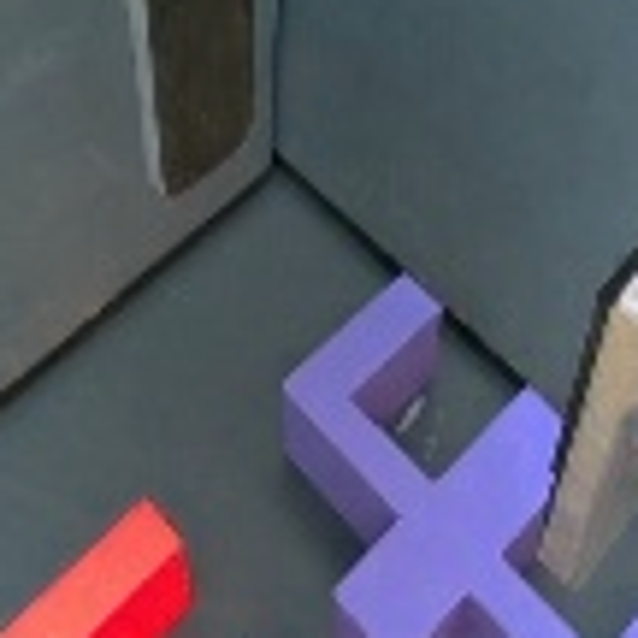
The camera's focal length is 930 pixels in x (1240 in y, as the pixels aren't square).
Range to the spot at x=209, y=398? Give it in cm. Digits only. 37.9
So how far away from us is the spot at x=446, y=286 in this picture? Give it in cm. Digits only. 39.8
Find the depth of the spot at x=251, y=546. Give it in cm. Digits only. 34.0
closer one? the spot at x=221, y=611 / the spot at x=91, y=91 spot at x=221, y=611
Kindly provide the distance between the spot at x=91, y=91 and the spot at x=209, y=398. Give it in cm. Digits only. 11.0
how about the spot at x=611, y=109, is it farther than 10 cm from the camera
Reply YES or NO. YES
